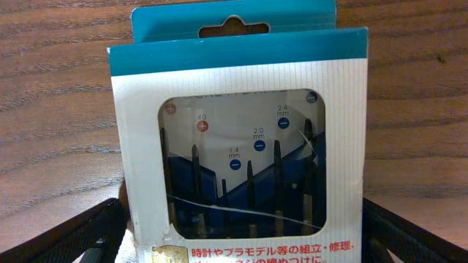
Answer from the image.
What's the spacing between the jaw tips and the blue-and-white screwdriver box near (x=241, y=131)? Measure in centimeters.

about 3.9 cm

